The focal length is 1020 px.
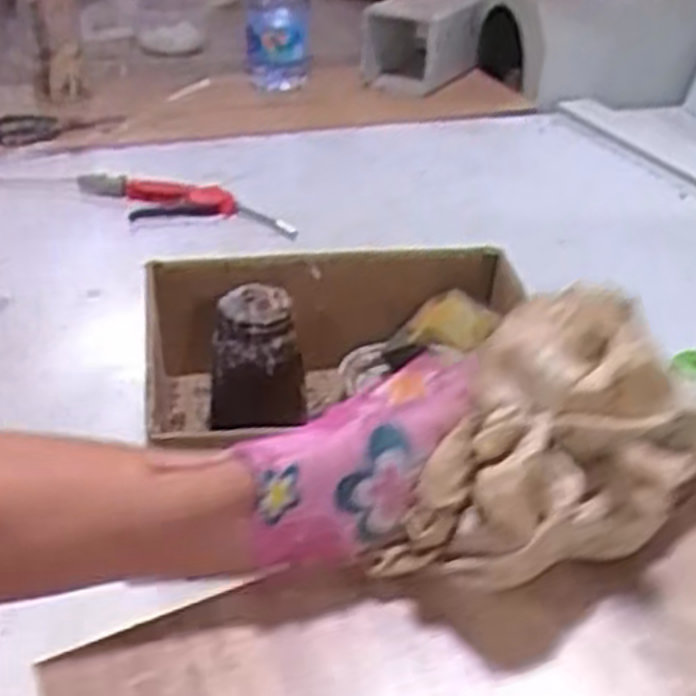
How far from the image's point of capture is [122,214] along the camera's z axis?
4.034ft

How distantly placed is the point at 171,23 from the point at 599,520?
1.346m

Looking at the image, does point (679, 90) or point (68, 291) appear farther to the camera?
point (679, 90)

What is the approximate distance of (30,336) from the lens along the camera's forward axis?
1.057m

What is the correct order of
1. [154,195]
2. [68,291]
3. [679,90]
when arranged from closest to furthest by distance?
[68,291] < [154,195] < [679,90]

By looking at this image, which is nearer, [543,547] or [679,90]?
[543,547]

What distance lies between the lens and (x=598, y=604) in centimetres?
41.5

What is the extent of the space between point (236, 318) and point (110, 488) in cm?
35.1

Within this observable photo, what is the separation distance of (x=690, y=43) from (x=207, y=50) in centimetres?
70.7

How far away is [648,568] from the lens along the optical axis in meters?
0.425

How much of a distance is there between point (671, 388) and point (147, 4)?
1341 mm

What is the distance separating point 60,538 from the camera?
399 millimetres

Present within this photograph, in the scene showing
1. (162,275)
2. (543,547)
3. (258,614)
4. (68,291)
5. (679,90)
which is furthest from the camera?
(679,90)

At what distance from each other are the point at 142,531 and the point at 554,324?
0.188 meters

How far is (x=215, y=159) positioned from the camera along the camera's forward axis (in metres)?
1.367

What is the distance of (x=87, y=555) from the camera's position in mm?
405

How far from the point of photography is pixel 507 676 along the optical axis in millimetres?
394

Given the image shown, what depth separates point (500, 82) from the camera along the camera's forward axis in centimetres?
163.8

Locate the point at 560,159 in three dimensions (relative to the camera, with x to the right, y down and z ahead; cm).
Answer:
(27.3, -24.2, 134.7)

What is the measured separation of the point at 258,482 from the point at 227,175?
96.6 cm

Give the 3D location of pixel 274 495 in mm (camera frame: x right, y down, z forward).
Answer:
(-29, 58, 399)

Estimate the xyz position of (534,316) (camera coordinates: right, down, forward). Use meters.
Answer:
(0.076, -0.013, 0.425)

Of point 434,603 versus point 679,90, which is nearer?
point 434,603
